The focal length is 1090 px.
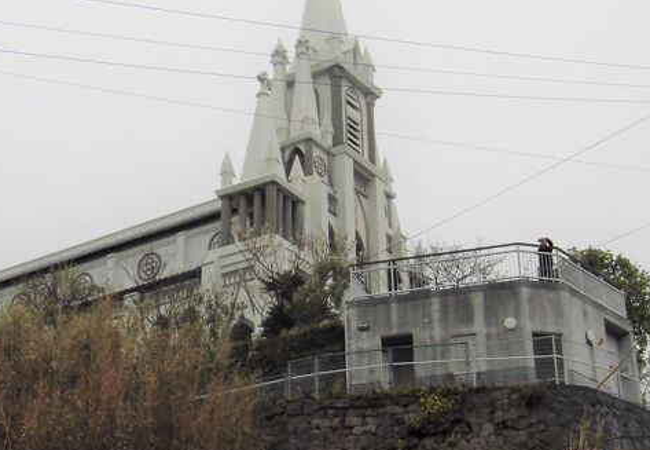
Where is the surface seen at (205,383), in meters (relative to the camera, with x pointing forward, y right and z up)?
(28.49, -3.10, -4.09)

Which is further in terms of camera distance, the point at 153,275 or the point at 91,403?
the point at 153,275

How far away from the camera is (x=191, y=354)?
89.1 feet

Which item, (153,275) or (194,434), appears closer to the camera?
(194,434)

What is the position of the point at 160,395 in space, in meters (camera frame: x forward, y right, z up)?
(25.57, -3.83, -3.96)

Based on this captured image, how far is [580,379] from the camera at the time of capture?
2825 centimetres

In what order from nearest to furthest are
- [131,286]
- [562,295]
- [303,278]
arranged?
[562,295]
[303,278]
[131,286]

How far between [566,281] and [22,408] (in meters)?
14.8

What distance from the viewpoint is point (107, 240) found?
68.6m

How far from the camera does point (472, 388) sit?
27.4 metres

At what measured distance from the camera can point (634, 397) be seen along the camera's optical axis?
31.3 metres

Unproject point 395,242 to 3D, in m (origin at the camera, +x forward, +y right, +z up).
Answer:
(64.81, 4.15, -1.06)

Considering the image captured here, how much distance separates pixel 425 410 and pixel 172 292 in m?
24.9

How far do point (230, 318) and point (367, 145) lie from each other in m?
30.8

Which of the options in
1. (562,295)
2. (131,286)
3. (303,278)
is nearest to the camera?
(562,295)

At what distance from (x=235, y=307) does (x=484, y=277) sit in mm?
14657

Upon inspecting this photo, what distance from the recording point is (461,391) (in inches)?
1077

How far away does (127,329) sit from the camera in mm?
28415

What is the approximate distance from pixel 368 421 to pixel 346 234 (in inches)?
1284

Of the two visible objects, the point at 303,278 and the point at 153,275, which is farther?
the point at 153,275

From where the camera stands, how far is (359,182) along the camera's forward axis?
2620 inches

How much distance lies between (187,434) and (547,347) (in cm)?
982

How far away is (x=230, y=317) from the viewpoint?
40.4 m
